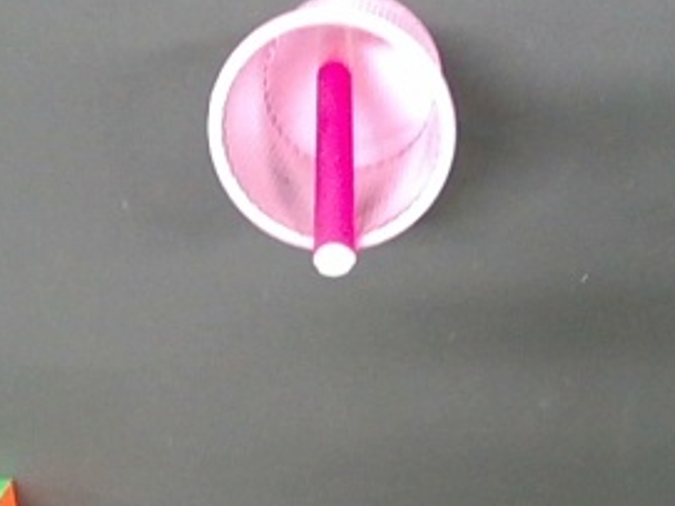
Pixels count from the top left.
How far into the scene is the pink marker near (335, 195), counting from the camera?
14.1 in
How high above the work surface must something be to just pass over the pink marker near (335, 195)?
4.6 in
